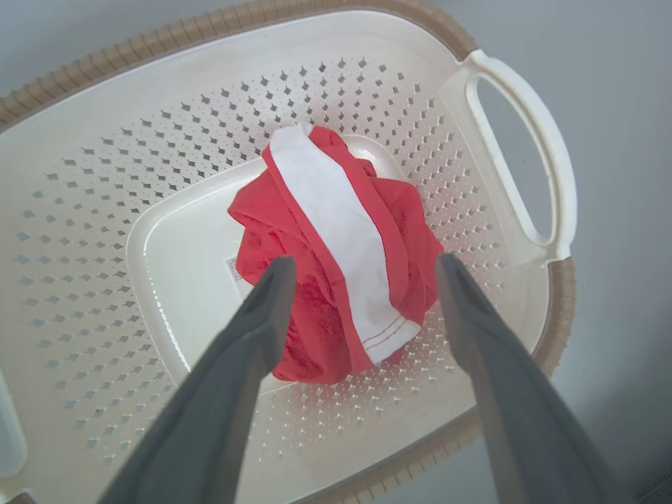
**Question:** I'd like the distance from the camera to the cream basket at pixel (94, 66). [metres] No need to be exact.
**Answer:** The cream basket at pixel (94, 66) sits about 0.18 metres away.

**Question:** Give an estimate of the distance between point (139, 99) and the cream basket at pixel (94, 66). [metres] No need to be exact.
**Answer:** That's roughly 0.03 metres.

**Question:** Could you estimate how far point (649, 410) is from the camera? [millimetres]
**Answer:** Around 335 millimetres.

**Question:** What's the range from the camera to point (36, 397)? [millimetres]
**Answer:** Depth: 189 millimetres.

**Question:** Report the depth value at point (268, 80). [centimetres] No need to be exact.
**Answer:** About 23 centimetres.

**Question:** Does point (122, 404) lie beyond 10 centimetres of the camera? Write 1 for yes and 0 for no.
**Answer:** 1

